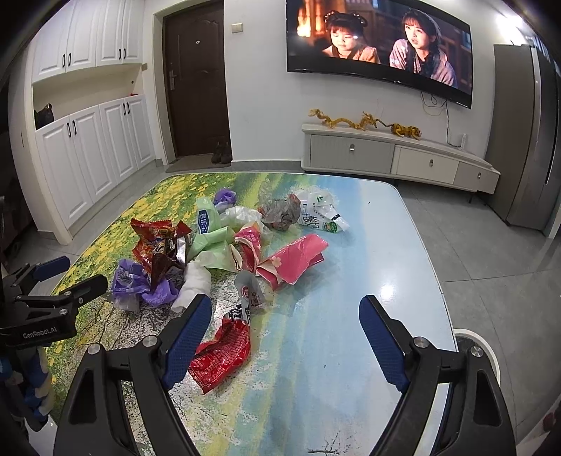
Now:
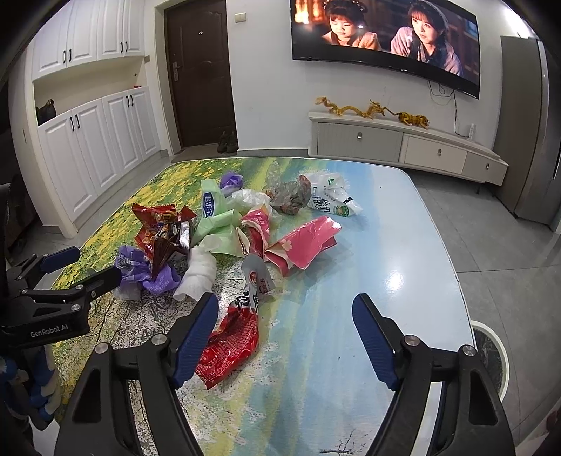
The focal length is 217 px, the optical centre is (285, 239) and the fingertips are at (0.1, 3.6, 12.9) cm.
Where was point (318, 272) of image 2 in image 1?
[307, 286]
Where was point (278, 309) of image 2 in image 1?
[268, 321]
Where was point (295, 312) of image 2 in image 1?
[284, 323]
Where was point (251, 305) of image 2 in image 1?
[244, 317]
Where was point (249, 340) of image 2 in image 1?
[241, 349]
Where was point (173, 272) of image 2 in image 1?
[171, 285]
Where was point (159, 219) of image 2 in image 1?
[157, 234]
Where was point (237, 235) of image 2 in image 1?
[230, 251]
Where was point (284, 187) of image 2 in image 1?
[275, 204]
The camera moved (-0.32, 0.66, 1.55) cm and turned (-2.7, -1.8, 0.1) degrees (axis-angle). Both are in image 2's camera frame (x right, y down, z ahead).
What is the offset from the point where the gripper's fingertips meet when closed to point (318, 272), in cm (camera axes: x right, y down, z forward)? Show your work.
In image 1: (307, 286)
Lens distortion: small
Without the rotation = (307, 286) rotated by (2.7, 1.8, -0.1) degrees = (314, 276)
Shift in x = 314 − 318 = -4 px, too small to triangulate
Depth by eye ≈ 21.9 cm
Right of the camera ≈ 3.5 cm
Down from the camera ≈ 3.4 cm
From the fingertips = (right, down, depth) − fingertips = (3.5, 3.4, 21.9) − (0.1, 3.6, 12.9) = (3.4, -0.2, 9.0) cm
Between the fingers? no
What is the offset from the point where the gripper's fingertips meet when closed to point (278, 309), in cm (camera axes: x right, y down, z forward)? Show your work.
In image 1: (268, 321)
Lens distortion: small
Without the rotation = (268, 321) rotated by (2.7, 1.8, -0.1) degrees = (275, 309)
Shift in x = 275 − 278 = -3 px, too small to triangulate
Depth by eye ≈ 18.8 cm
Right of the camera ≈ -0.6 cm
Down from the camera ≈ 6.3 cm
From the fingertips = (right, down, depth) − fingertips = (-0.6, 6.3, 18.8) − (0.1, 3.6, 12.9) = (-0.7, 2.7, 5.9) cm
Between the fingers? no
